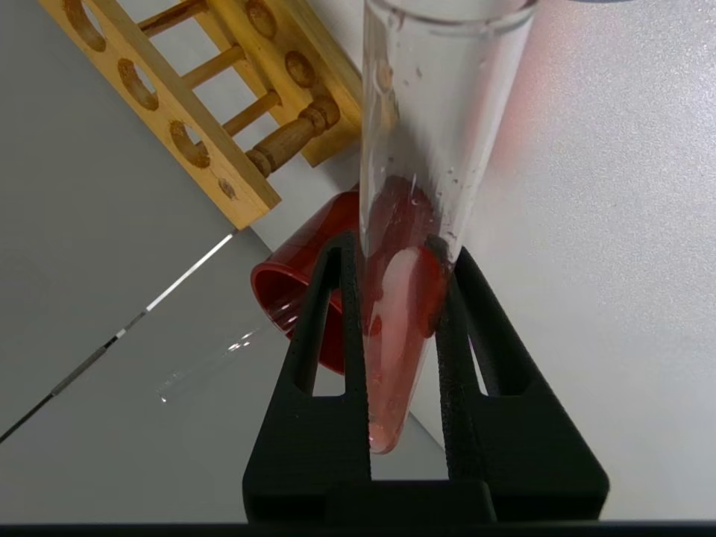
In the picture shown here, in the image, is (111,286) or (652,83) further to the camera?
(111,286)

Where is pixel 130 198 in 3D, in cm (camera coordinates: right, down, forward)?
(-18.3, -5.6, 38.5)

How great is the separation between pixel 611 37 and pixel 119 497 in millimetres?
413

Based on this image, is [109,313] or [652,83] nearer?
[652,83]

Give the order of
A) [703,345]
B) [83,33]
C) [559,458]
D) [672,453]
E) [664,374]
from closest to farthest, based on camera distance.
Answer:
[559,458], [83,33], [703,345], [664,374], [672,453]

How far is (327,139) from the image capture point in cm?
25.9

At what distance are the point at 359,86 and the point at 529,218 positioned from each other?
105 millimetres

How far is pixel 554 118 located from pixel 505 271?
10.1cm

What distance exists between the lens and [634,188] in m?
0.194

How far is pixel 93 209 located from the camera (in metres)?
0.370

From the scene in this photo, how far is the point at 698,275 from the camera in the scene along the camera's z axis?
0.668ft

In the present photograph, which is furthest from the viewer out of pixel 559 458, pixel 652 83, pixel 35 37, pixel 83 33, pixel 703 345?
pixel 35 37

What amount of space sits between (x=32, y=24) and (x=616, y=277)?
435 mm

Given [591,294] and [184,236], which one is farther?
[184,236]

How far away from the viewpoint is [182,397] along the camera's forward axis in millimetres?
389

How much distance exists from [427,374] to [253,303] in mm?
166

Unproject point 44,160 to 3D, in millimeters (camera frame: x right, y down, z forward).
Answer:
(-235, -81, 355)

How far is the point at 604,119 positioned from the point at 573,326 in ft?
0.419

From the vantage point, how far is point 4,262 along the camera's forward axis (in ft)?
1.100

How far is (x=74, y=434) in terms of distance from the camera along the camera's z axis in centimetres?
34.6

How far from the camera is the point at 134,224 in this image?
0.384m

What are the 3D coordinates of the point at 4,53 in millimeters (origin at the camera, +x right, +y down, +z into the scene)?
(-260, -159, 347)

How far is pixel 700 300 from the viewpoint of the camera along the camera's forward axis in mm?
211
